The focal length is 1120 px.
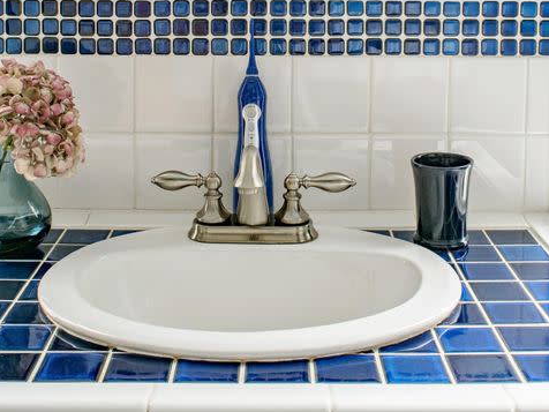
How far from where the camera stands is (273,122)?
1834 mm

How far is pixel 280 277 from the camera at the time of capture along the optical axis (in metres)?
1.61

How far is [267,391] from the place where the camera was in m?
1.14

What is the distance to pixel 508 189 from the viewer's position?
6.14 ft

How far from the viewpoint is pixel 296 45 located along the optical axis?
1.81 meters

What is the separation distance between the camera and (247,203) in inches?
64.7

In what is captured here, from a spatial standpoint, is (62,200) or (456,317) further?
(62,200)

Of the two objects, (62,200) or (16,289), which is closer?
(16,289)

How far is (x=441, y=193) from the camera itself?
5.38 feet

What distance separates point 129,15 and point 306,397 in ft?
2.91

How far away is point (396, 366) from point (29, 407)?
1.28ft

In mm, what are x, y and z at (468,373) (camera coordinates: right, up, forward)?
(206, -177, 1195)

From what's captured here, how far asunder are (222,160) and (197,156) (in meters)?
0.04

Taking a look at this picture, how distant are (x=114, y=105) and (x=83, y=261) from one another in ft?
1.21

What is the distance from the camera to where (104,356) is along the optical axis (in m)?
1.24

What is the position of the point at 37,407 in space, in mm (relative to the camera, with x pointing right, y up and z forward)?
(-234, -200, 1103)

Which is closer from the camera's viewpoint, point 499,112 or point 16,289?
point 16,289

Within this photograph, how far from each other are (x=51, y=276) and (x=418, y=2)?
2.46 feet

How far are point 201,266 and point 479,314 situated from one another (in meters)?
0.43

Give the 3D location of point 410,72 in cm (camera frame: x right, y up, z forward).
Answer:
(22, 22, 183)

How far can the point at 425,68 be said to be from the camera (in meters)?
1.83
